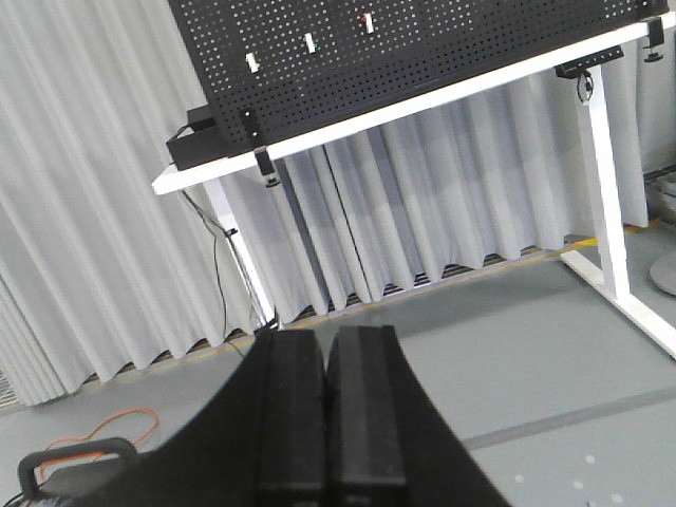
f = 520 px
* **true distance the spot at pixel (530, 330) to the spot at pixel (639, 263):** 0.49 metres
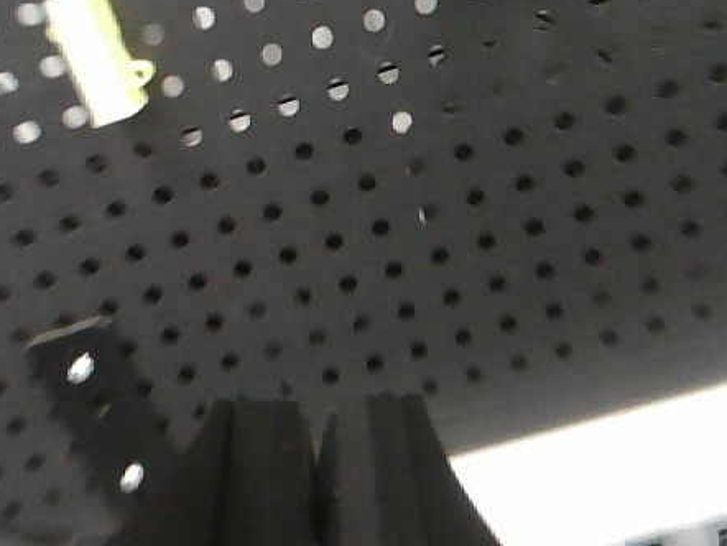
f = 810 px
* **true distance the spot at pixel (262, 278) to the spot at pixel (583, 538):** 0.14 metres
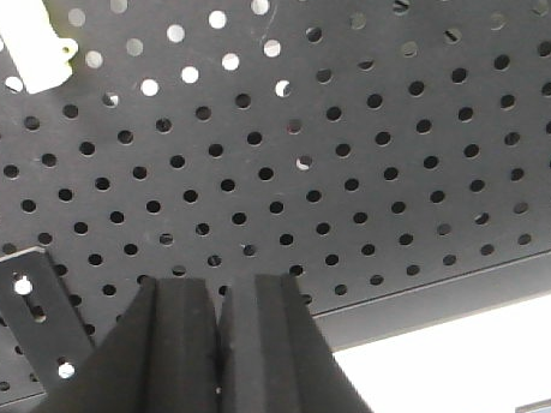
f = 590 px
* **true distance the spot at pixel (357, 119) to the spot at pixel (256, 234):** 0.06 metres
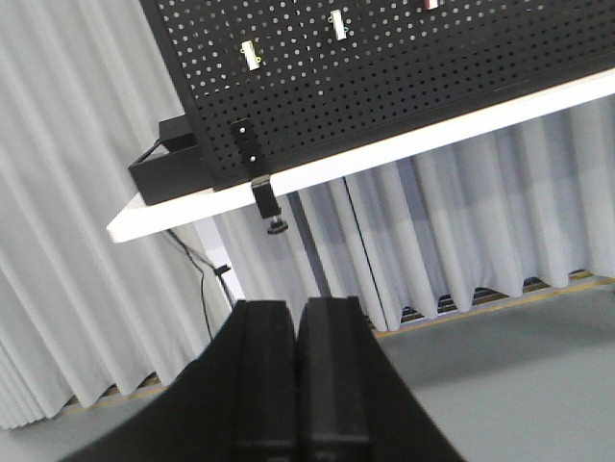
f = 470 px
* **true distance the spot at pixel (579, 45) to the spot at pixel (120, 50):** 1.14 metres
